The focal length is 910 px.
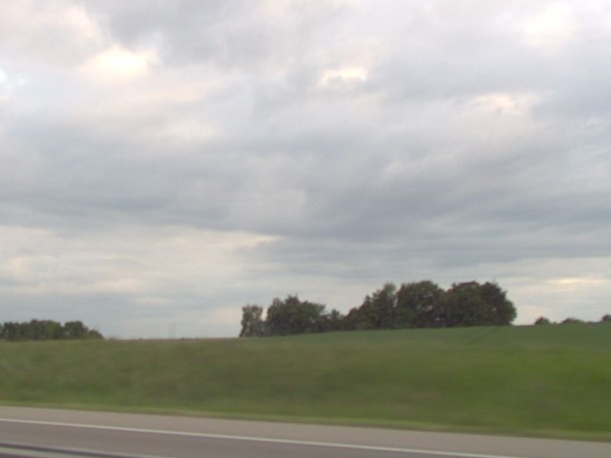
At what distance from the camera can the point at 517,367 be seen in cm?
2685

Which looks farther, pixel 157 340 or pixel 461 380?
pixel 157 340

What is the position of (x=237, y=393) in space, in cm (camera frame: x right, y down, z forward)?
(-216, 502, 2818)

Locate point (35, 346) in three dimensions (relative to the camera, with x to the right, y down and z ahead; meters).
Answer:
(-12.93, 5.39, 42.07)

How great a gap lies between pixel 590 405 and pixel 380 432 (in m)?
5.05

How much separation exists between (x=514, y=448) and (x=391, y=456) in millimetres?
2403

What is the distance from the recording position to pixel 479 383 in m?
25.5

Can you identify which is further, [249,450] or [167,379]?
[167,379]

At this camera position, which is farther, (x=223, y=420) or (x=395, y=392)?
(x=395, y=392)

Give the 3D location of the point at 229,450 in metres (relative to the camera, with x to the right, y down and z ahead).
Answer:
(-1.39, 3.94, 16.40)

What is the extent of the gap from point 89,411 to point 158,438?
8.35 m

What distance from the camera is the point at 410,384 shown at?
1020 inches

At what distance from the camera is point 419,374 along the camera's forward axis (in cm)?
2670

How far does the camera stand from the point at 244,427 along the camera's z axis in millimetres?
21166

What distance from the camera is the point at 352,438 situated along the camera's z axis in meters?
18.4

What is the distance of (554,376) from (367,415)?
5.44 m

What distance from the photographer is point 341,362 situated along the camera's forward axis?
2885cm

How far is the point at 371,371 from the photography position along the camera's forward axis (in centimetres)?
2772

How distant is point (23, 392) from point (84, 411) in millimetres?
6590

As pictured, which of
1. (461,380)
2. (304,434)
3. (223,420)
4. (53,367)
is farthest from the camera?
(53,367)

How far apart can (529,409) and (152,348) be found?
20551 millimetres

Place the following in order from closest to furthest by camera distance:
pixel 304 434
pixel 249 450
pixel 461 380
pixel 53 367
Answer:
pixel 249 450 → pixel 304 434 → pixel 461 380 → pixel 53 367

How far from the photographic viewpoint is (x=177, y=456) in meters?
15.3
